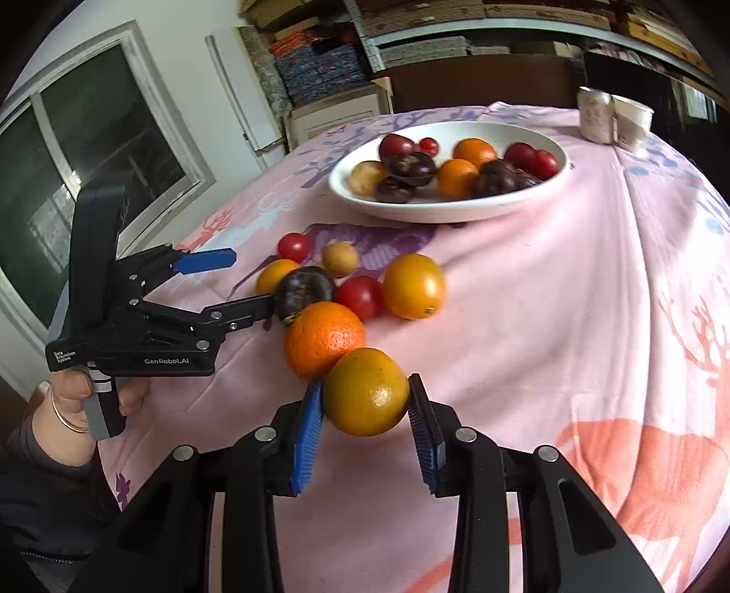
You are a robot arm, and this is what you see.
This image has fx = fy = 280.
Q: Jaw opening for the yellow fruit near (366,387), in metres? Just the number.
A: 0.033
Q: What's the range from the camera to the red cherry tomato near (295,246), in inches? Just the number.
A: 9.2
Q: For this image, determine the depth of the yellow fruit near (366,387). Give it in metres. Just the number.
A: 0.101
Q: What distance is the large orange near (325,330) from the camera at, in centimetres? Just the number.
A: 12.8
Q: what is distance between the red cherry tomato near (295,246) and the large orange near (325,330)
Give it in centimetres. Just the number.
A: 13.1
